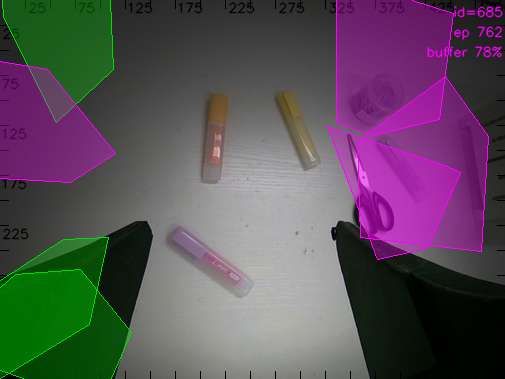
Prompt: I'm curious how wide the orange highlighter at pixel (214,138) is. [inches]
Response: 1.0

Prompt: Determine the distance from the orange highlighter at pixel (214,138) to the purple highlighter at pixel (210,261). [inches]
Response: 6.1

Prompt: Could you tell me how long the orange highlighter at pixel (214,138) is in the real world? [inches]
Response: 4.7

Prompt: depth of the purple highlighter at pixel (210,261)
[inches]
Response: 14.4

